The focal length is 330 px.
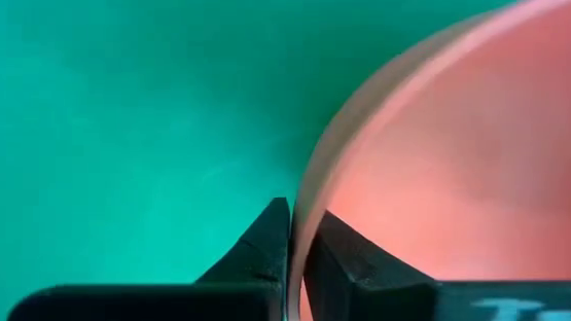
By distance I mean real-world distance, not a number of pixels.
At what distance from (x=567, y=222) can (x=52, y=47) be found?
0.22 metres

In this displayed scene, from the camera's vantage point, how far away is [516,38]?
108 mm

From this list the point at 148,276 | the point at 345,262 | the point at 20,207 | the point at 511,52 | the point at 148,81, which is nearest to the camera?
the point at 345,262

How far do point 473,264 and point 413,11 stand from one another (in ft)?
0.36

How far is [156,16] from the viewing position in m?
0.12

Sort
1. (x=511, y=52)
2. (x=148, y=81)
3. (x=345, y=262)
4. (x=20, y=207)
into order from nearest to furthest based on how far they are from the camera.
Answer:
1. (x=345, y=262)
2. (x=511, y=52)
3. (x=148, y=81)
4. (x=20, y=207)

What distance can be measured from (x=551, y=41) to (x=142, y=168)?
16.3 centimetres

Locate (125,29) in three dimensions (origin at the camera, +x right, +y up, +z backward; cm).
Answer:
(-6.1, 5.0, -12.4)

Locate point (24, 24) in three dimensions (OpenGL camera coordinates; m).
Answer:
(-0.099, 0.052, -0.120)

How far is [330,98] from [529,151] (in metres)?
0.08

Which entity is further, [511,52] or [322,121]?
[322,121]

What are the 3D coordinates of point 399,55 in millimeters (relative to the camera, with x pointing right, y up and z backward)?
(42, 39, -126)

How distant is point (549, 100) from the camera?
12.4 cm

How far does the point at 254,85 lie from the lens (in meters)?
0.14

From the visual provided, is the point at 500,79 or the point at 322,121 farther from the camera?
the point at 322,121

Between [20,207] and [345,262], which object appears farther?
[20,207]

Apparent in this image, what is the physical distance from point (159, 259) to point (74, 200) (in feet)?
0.18

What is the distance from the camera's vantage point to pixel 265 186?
0.16 meters

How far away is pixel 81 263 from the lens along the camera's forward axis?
181 millimetres

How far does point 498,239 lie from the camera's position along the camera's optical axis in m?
0.15

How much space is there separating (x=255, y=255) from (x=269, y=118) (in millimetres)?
88

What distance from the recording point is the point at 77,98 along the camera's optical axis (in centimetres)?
13.5

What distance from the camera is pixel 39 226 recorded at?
0.545 ft
